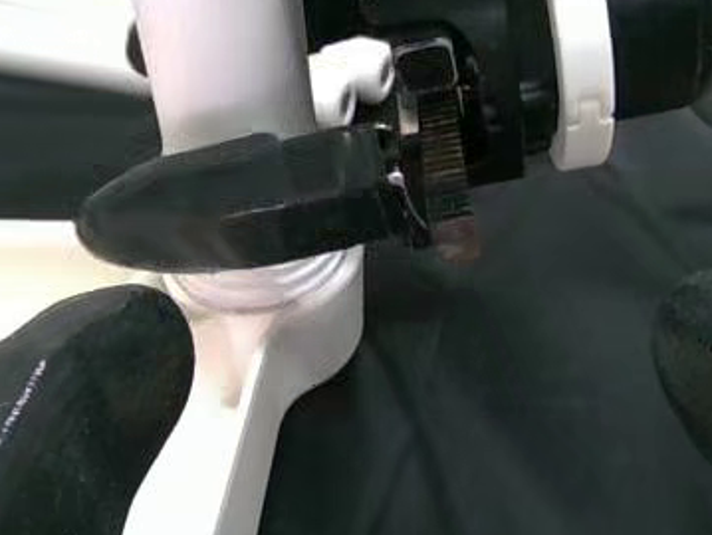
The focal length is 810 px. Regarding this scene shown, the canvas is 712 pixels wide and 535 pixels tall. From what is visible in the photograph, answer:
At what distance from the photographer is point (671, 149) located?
0.286 metres

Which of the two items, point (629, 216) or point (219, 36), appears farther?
point (629, 216)

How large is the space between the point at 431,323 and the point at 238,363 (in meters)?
0.059

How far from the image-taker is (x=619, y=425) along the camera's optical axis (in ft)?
0.660

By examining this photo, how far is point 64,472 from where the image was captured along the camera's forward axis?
0.226ft

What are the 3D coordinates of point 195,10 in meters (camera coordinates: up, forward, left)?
(0.051, 0.161, 0.032)

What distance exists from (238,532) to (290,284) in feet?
0.187

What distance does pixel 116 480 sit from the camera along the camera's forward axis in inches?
3.16

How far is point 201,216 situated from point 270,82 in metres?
0.035

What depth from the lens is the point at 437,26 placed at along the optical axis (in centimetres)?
15.7

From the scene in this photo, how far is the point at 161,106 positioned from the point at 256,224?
1.75 inches

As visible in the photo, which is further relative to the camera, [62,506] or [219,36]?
[219,36]

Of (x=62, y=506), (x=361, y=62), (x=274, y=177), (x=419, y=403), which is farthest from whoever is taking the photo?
(x=361, y=62)

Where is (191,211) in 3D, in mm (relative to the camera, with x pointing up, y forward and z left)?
(11, 157, 32)

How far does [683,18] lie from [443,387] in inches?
4.17

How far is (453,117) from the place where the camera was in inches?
5.95

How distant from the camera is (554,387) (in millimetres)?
211

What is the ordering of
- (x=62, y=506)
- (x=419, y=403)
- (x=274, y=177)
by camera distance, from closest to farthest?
1. (x=62, y=506)
2. (x=274, y=177)
3. (x=419, y=403)

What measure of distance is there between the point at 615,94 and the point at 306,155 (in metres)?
0.067

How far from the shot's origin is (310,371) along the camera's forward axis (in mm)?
212

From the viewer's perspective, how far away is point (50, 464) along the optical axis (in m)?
0.067

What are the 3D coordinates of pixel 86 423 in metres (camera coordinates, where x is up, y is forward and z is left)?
(-0.014, 0.074, 0.025)

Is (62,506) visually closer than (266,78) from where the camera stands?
Yes
